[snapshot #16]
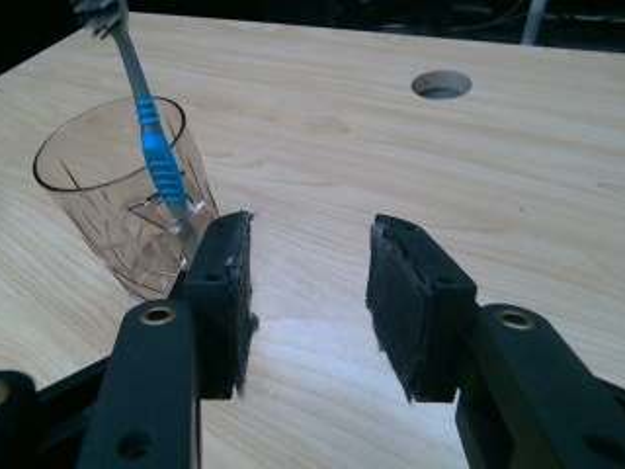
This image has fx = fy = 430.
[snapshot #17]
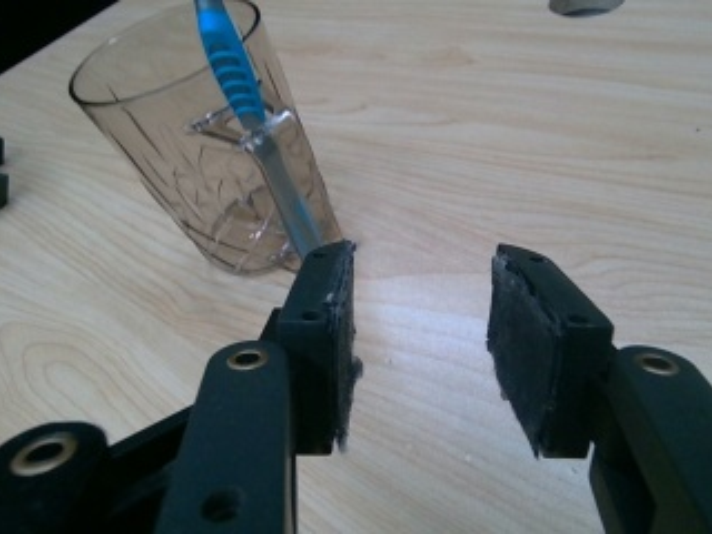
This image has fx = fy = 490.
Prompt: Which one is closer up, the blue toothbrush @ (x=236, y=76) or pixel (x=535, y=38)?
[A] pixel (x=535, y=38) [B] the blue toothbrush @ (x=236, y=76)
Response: B

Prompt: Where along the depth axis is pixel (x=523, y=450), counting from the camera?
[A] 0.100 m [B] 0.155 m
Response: B

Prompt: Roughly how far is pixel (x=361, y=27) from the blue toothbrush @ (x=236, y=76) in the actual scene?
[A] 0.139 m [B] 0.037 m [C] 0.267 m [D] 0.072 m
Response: C

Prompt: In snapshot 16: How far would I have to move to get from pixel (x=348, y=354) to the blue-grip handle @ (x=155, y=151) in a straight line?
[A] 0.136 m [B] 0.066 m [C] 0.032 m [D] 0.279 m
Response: A

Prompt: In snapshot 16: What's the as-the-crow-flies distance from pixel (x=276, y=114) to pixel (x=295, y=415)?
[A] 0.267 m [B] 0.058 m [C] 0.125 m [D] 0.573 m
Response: A

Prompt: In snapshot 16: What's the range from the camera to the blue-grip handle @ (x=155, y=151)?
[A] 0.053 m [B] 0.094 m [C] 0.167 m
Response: C

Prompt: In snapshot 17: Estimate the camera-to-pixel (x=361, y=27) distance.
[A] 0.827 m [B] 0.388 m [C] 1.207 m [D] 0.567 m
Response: B

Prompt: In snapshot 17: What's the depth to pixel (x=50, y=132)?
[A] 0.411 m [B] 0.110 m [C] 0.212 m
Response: A

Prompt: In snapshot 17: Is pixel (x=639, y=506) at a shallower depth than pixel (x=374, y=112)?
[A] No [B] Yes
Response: B

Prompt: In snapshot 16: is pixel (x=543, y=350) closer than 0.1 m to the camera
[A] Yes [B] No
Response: A

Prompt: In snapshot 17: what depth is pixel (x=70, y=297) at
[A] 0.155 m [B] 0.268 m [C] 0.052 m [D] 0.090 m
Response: B

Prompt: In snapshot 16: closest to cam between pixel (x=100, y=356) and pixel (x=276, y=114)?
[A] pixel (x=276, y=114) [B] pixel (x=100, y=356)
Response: B

